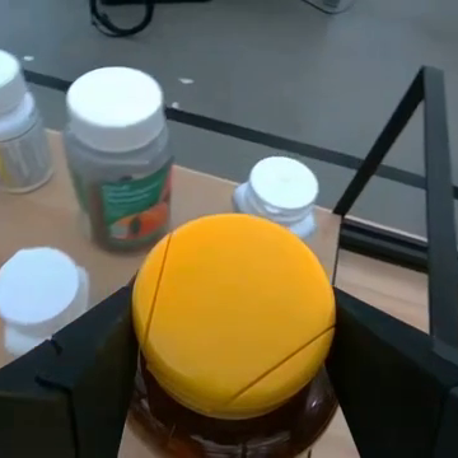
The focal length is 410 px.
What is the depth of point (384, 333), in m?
0.077
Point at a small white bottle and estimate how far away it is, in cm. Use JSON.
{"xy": [0, 118], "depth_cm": 26.7}
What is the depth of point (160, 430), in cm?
9.9
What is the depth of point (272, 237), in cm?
10.2
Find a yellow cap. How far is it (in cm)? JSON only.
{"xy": [235, 307], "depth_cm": 9.2}
